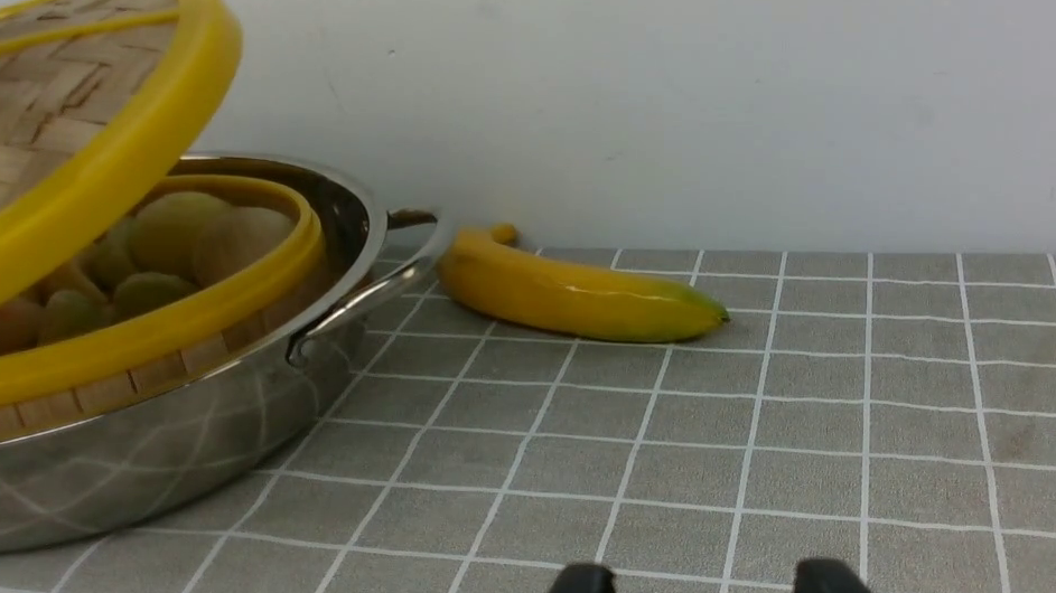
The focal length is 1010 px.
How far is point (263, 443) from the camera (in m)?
0.42
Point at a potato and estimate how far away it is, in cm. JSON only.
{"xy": [250, 229], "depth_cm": 46.6}
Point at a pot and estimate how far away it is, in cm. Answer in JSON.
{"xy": [71, 481], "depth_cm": 36.7}
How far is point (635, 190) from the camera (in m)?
0.59
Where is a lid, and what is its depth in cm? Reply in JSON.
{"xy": [81, 78], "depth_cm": 36.8}
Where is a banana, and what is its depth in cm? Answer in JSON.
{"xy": [559, 297], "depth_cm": 50.0}
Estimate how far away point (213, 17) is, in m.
0.38
